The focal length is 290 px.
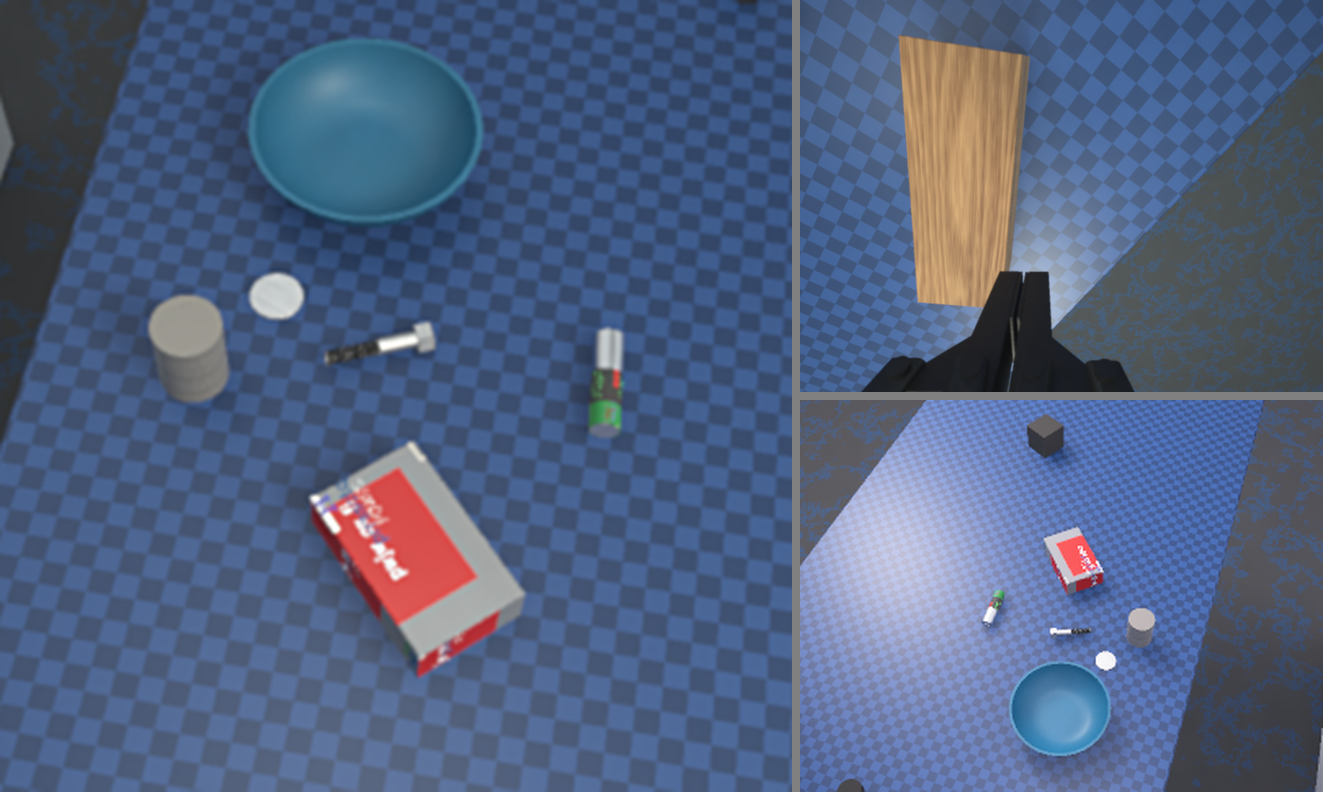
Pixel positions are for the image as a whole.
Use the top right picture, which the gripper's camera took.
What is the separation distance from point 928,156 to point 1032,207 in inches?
2.94

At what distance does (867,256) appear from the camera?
19.2 centimetres

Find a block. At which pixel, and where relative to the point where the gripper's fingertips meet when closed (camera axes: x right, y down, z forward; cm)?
(962,164), offset (-2.9, -4.6, 2.4)

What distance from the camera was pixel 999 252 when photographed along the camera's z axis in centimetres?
14.2

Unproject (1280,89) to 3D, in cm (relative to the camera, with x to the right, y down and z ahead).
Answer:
(11.7, -5.7, 15.7)

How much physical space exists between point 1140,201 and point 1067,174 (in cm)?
4.9

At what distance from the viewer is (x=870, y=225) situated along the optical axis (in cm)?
18.2

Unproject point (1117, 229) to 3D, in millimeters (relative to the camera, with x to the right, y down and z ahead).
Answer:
(36, 22, 190)

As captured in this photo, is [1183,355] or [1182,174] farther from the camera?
[1183,355]

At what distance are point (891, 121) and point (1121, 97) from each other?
0.406 feet

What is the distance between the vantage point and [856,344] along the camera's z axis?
8.83 inches

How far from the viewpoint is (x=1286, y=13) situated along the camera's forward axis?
0.468 feet

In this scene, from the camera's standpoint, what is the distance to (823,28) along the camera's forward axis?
0.138 meters

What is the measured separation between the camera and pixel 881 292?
20.4cm

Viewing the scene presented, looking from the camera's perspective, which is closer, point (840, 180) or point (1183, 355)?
point (840, 180)

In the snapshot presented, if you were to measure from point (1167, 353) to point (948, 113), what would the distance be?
1.519 meters

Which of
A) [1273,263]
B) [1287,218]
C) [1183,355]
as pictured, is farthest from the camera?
[1183,355]

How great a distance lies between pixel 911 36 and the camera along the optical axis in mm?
141
